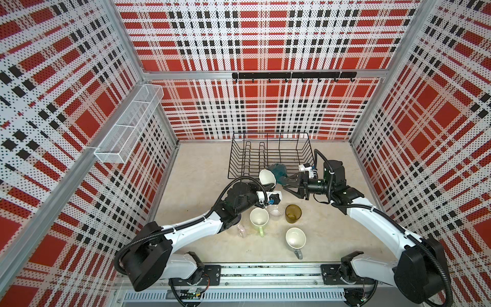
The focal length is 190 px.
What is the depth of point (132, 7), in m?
0.722
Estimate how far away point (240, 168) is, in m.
1.078
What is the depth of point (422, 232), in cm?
75.8
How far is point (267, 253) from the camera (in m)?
0.804
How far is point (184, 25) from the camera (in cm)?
76.8
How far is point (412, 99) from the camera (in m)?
0.797
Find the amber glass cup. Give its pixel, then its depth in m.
(293, 212), 0.901 m
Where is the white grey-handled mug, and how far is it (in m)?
(296, 238), 0.851 m
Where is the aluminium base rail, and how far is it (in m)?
(241, 283), 0.746 m
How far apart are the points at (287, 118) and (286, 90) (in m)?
0.204
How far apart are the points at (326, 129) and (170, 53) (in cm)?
97.8
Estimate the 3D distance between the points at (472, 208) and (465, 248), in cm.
13.3
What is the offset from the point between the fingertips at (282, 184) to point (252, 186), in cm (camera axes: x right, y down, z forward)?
-11.9, 0.3, -2.9
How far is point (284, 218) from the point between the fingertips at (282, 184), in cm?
22.8
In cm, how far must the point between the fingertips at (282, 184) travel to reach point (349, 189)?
24.2
